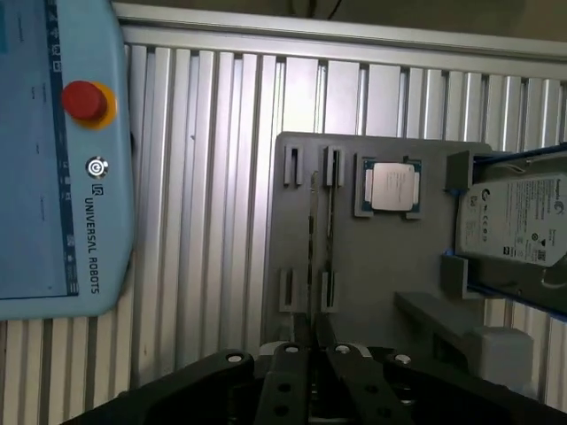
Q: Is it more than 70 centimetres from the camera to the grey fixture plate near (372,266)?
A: no
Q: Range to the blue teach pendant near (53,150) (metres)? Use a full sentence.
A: The blue teach pendant near (53,150) has a depth from the camera of 0.280 metres.
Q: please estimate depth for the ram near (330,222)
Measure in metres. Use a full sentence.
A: Along the camera's viewing axis, the ram near (330,222) is 0.315 metres out.
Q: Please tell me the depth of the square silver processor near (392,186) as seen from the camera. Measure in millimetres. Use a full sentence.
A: From the viewpoint of this photo, the square silver processor near (392,186) is 311 millimetres away.
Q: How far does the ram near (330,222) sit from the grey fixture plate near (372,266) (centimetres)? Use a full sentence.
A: Going straight from the grey fixture plate near (372,266) to the ram near (330,222) covers 5.9 centimetres.
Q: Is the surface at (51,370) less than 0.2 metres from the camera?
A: no
